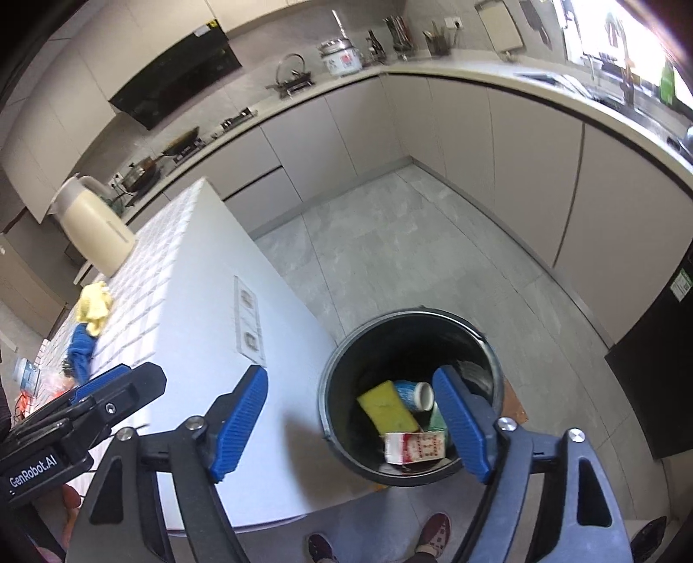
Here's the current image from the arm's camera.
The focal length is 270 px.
> I'm trying to tell which is farther from the camera, pixel column 485, row 226 or pixel column 533, row 315.
pixel column 485, row 226
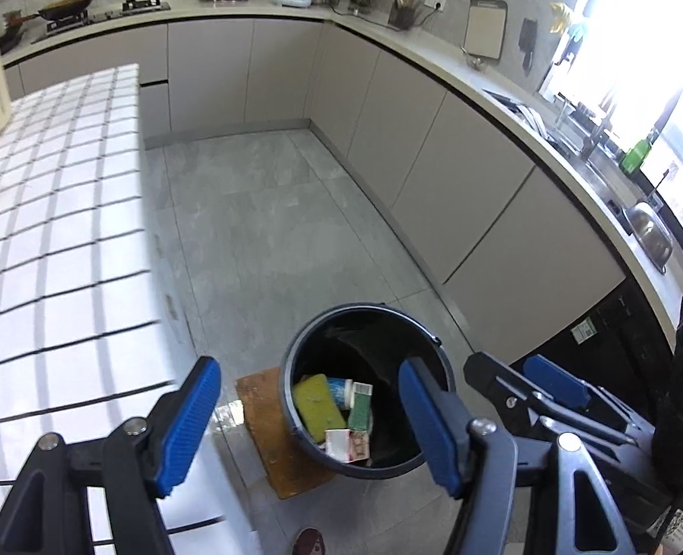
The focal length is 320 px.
> I'm trying to tell which is farther from the camera, pixel column 404, row 477 or pixel column 316, row 295.
pixel column 316, row 295
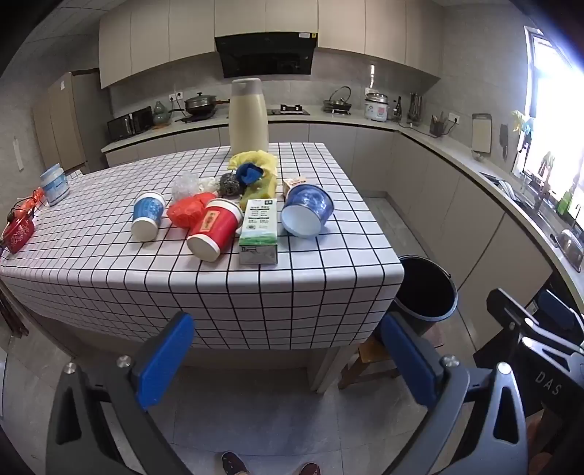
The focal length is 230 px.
> I'm trying to tell which is farther from the camera, pixel column 309, row 91 or pixel column 254, row 340.
pixel column 309, row 91
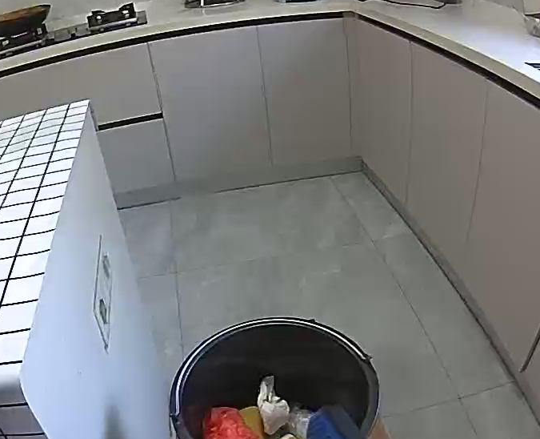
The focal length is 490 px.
> I'm trying to tell which is farther from the camera, pixel column 484, row 395 or pixel column 534, row 76.
pixel column 484, row 395
